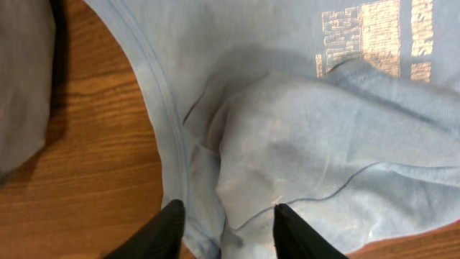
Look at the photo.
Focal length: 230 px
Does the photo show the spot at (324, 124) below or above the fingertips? above
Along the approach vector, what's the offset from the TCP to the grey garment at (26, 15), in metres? 0.082 m
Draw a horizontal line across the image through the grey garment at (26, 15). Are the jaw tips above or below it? below
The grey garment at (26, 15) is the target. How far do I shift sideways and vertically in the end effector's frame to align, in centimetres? 12.1 cm to the left, 7.3 cm up
